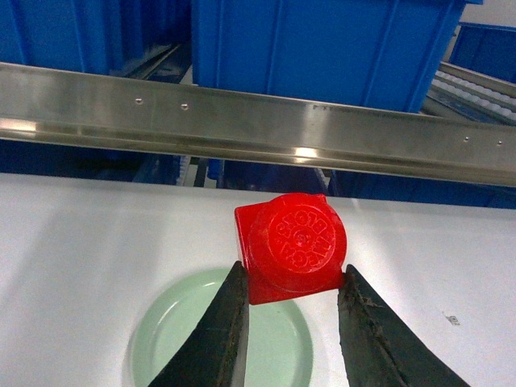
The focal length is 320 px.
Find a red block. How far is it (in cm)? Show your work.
Pixel: (292, 248)
Edge pixels: (240, 256), (346, 234)
Apparent size = √((346 - 240)² + (256 - 234)²) = 108 px
Actual size ≈ 3.2 cm
Distance = focal length × actual size / apparent size = 320 × 3.2 / 108 = 9.5 cm
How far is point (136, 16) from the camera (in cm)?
46.2
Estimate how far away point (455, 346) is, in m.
0.39
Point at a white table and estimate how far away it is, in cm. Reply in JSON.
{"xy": [81, 242], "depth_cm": 42.2}
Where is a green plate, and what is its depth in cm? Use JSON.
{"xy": [272, 344], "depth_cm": 35.1}
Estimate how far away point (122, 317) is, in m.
0.35
